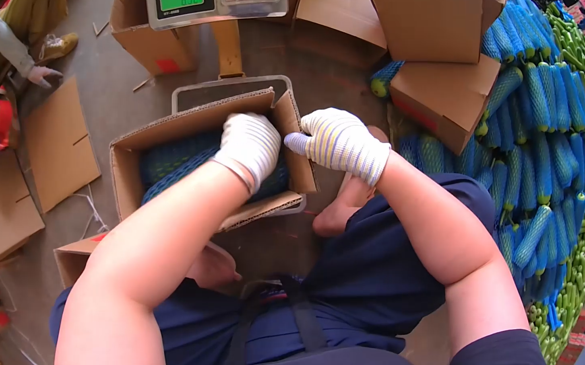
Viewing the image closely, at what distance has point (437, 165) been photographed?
0.595m

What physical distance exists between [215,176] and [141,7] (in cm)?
34.8

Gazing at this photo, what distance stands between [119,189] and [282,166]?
9.82 inches

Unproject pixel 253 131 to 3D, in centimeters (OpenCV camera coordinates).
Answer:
(-4.8, -6.2, 29.7)

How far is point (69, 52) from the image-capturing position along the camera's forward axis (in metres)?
0.507

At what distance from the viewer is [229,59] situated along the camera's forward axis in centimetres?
55.3

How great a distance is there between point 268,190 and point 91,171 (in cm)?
56.7

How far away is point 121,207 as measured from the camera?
0.892ft

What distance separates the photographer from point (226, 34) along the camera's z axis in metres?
0.471

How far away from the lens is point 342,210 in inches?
21.87

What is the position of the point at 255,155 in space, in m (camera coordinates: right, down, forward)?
(-0.042, -0.031, 0.282)

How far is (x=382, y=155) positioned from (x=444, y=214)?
0.093 meters

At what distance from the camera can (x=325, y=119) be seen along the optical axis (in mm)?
285

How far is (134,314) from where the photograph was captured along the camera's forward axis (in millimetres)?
135

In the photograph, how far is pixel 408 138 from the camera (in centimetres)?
66.5

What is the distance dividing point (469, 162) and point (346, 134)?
0.605 meters

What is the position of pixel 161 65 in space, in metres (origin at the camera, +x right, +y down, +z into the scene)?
(-0.345, -0.314, 0.541)
